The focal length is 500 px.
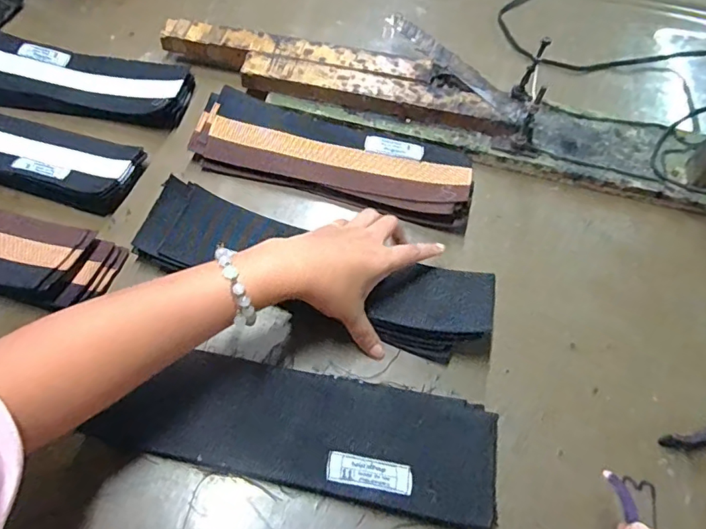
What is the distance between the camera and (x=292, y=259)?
361 mm

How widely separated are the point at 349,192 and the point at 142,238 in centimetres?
21.2

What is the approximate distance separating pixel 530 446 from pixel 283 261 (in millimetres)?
249

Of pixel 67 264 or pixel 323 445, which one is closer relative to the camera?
pixel 323 445

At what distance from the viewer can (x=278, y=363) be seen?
0.43 m

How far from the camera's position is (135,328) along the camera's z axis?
30.6 cm

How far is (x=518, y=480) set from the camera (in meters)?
0.41

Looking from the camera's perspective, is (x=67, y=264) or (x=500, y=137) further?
(x=500, y=137)

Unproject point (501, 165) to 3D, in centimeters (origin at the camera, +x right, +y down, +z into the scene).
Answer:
(16.1, -11.0, 56.3)

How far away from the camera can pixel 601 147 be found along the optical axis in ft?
1.89

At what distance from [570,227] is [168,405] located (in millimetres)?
424

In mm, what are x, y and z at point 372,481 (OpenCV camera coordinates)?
(12, 156, 375)

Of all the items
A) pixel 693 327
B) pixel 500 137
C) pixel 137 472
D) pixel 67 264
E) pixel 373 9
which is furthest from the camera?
pixel 373 9

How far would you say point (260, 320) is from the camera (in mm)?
449

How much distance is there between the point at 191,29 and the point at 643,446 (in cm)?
63.0

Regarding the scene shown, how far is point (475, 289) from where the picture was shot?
0.45 m

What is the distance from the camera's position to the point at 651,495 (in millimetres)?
414

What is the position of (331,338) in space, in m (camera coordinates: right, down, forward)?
(-0.021, 0.065, 0.449)

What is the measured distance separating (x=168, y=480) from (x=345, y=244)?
224mm

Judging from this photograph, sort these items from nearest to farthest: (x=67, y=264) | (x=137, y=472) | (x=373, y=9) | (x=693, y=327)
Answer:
(x=137, y=472) < (x=67, y=264) < (x=693, y=327) < (x=373, y=9)

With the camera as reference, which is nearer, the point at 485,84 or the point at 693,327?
the point at 693,327

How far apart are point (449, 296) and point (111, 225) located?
13.05 inches

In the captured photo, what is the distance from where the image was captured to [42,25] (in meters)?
0.65
